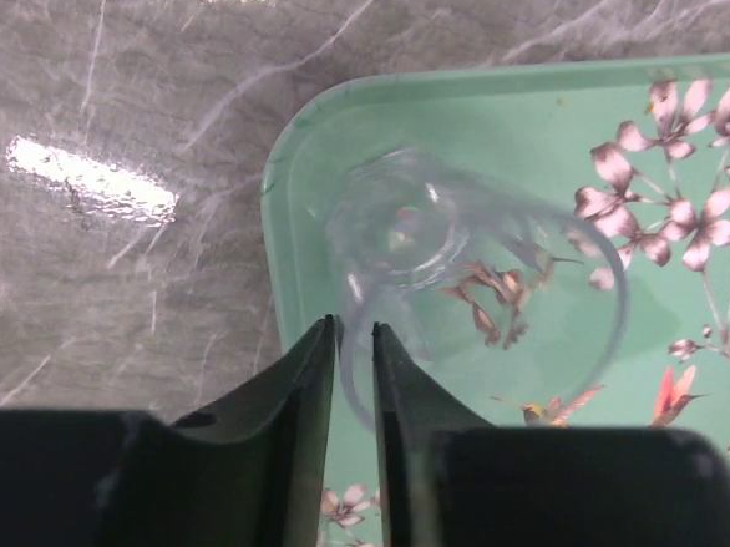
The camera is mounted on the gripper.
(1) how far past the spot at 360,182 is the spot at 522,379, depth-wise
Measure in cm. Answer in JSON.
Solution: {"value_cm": 7.0}
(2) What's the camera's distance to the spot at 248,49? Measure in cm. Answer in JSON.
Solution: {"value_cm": 17.3}
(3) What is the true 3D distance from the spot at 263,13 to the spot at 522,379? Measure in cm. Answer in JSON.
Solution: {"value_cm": 21.8}
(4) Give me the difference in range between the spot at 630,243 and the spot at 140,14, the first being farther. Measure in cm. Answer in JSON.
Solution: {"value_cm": 8.5}
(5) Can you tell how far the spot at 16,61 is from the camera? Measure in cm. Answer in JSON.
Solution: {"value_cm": 15.9}
